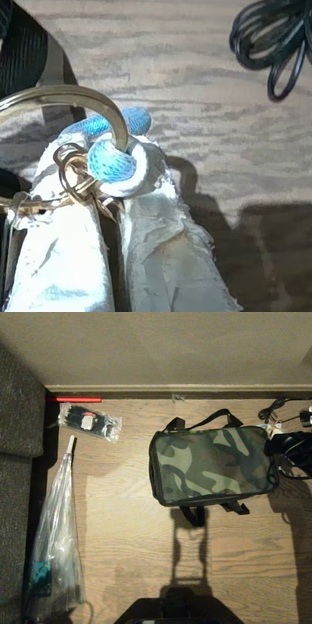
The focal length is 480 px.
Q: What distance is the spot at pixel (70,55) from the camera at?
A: 30.6 cm
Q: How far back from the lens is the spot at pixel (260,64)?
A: 29.8 cm
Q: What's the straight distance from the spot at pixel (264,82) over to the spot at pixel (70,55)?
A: 11.8 cm
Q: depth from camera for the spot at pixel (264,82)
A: 30.1 cm
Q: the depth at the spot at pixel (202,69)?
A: 30.3 cm
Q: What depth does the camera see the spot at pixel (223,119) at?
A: 29.8 cm
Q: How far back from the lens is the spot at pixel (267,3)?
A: 29.6 cm
